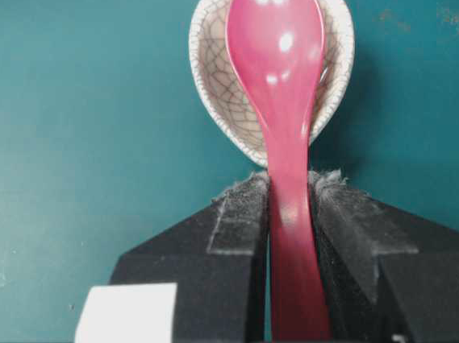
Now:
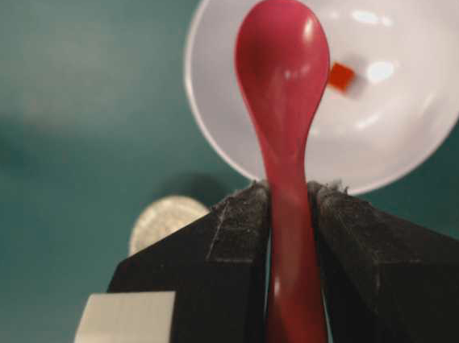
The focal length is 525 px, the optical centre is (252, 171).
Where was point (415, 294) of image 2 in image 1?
on the gripper
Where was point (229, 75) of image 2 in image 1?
out of view
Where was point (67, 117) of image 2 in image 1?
out of view
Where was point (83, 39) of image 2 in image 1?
out of view
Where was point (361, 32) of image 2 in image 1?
out of view
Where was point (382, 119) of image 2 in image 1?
out of view
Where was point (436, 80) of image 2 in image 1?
out of view
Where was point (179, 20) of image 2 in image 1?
out of view
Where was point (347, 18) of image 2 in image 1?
out of view
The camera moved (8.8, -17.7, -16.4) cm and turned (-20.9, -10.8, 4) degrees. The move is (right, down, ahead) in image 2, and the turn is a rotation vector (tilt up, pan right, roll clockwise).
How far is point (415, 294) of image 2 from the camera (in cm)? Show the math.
In image 1: it moves with the camera, so can't triangulate
Depth ≈ 7.9 cm
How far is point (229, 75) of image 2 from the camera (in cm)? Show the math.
In image 1: out of view, so can't triangulate
Depth ≈ 32.8 cm
